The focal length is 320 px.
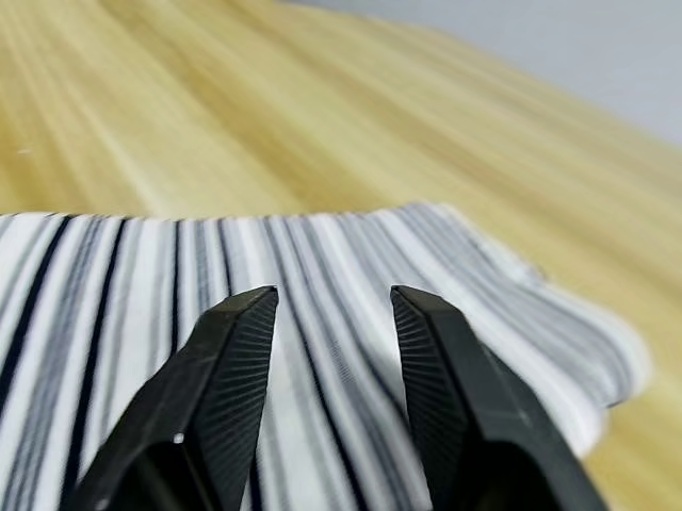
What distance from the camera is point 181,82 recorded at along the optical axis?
28.6 cm

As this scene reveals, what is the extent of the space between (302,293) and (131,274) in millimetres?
72

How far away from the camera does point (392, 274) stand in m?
0.17

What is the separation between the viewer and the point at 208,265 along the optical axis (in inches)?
5.86

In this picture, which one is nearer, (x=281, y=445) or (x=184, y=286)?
(x=281, y=445)

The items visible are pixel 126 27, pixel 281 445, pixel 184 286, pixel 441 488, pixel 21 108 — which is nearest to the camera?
pixel 441 488

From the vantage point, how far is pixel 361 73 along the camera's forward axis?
0.42 m

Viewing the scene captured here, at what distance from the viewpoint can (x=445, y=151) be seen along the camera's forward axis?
0.31m

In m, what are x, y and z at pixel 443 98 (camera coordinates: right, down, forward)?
(0.137, -0.231, 0.424)

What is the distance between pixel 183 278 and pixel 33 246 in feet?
0.21

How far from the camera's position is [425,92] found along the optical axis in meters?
0.42

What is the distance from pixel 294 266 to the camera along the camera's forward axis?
0.527ft

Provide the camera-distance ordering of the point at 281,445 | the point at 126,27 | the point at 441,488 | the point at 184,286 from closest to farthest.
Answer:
the point at 441,488, the point at 281,445, the point at 184,286, the point at 126,27

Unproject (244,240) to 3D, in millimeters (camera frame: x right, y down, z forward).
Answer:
(-49, -18, 167)

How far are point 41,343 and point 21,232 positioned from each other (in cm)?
6.2

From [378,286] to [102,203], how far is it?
5.74 inches

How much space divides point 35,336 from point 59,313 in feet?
0.04

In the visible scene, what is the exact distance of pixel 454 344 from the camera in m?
0.06

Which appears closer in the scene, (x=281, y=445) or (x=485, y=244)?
(x=281, y=445)

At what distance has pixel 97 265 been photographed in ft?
0.45

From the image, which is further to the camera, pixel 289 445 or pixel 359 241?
pixel 359 241

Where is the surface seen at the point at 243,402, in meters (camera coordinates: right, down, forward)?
(-0.021, 0.028, 0.070)

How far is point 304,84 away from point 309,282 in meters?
0.28
